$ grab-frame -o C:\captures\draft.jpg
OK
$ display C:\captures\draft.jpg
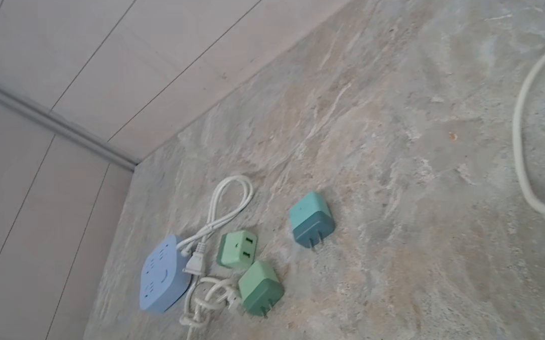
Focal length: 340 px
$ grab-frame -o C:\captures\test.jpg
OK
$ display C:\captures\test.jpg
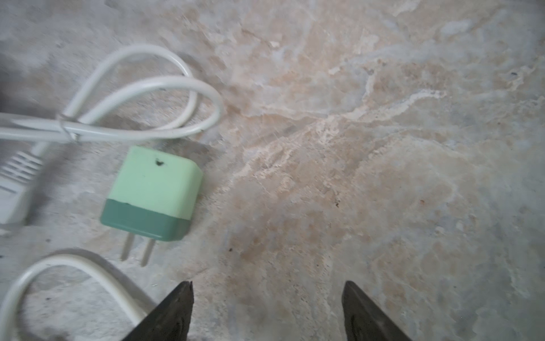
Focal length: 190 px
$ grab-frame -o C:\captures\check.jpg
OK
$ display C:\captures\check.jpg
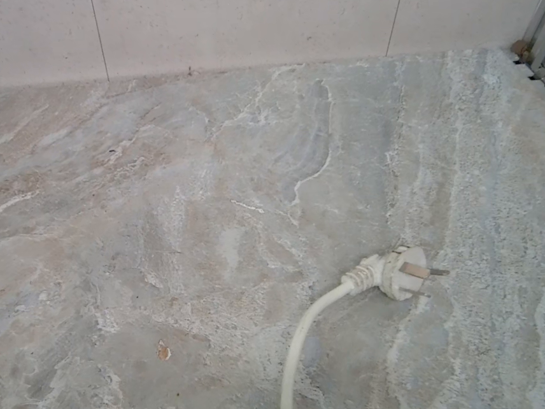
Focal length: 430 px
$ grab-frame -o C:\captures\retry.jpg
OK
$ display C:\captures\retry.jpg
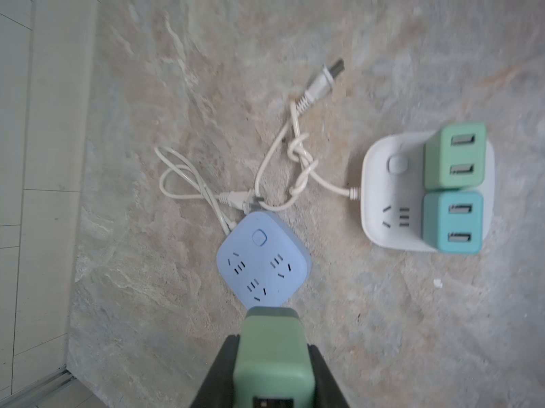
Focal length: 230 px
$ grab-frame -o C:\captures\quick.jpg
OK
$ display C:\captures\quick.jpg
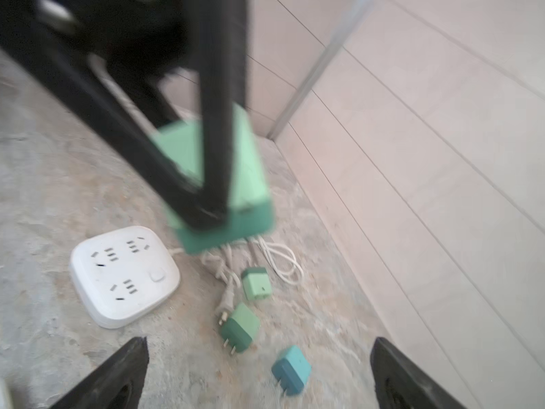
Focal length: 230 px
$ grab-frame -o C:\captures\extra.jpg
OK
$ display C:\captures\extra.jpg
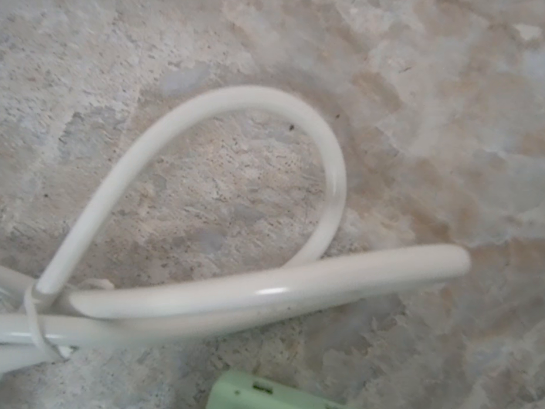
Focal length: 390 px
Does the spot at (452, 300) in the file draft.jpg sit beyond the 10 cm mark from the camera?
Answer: yes
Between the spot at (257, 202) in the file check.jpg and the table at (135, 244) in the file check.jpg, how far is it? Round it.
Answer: 10 cm
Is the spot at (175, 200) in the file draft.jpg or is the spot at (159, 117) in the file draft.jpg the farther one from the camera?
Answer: the spot at (159, 117) in the file draft.jpg
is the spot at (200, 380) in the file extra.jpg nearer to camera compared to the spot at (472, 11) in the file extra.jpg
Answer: yes
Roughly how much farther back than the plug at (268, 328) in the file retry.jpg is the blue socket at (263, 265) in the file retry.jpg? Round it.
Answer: 18 cm
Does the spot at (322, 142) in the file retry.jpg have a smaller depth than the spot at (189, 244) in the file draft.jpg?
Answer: yes
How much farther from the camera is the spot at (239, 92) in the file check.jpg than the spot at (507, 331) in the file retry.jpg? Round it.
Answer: 23 cm
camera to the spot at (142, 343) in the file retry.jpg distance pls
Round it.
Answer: 37 cm
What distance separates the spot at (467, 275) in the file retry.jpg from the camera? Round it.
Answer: 22 cm
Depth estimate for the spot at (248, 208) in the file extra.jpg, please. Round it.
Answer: 12 cm
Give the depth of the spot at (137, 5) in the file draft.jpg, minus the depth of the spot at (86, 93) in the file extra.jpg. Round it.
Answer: 54 cm
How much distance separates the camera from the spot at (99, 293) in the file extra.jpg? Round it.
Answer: 9 cm
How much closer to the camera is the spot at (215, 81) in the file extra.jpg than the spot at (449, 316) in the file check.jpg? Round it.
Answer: 15 cm
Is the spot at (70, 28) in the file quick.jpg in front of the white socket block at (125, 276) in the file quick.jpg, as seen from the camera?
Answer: yes
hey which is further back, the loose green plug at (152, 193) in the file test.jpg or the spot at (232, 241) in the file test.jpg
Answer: the spot at (232, 241) in the file test.jpg
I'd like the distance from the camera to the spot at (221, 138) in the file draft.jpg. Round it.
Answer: 67 cm
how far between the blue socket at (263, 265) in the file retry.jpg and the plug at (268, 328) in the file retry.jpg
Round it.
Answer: 18 cm
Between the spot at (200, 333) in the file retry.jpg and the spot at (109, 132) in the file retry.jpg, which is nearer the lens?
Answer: the spot at (200, 333) in the file retry.jpg
